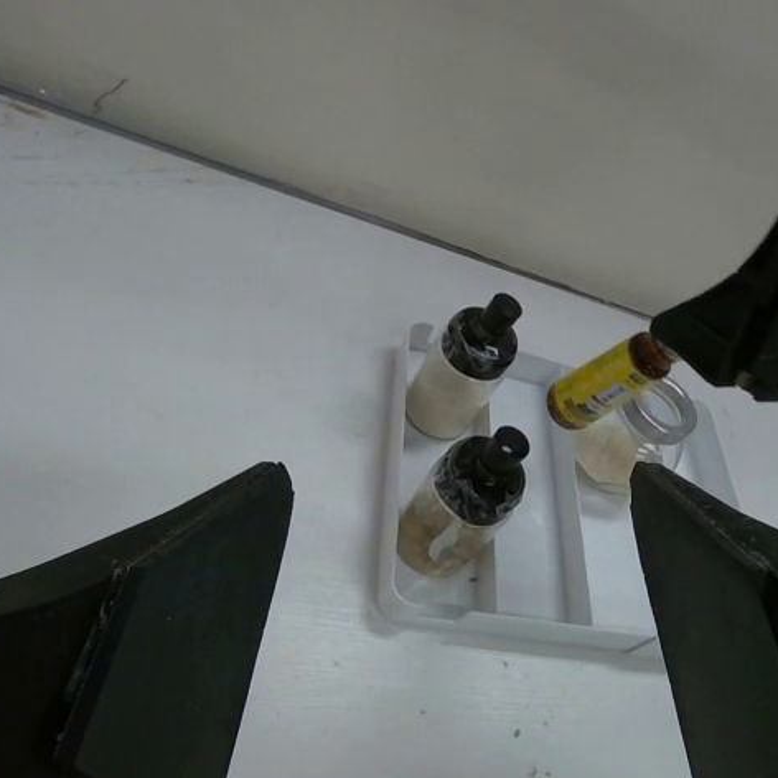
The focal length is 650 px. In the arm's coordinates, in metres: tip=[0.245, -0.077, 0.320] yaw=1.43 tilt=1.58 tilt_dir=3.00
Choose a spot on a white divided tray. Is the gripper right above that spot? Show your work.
White divided tray: at (557, 577)
Spot straight below the gripper: (252, 749)
Gap right in the image ≈ 0.214 m
Gap up in the image ≈ 0.144 m
Image right, in the arm's axes = (cos(yaw), sin(yaw)) = (cos(1.43), sin(1.43)) = (0.140, 0.990)
Image up, in the arm's axes = (-sin(yaw), cos(yaw)) = (-0.990, 0.140)
Move = gap right · image right + gap up · image up = 0.214 · (0.140, 0.990) + 0.144 · (-0.990, 0.140) = (-0.113, 0.232) m
New position = tip + move = (0.245, -0.077) + (-0.113, 0.232) = (0.132, 0.155) m
Length of the move = √((-0.113)² + 0.232²) = 0.258 m
Lined up (within 0.02 m)? 0.258 ≥ 0.02, so no
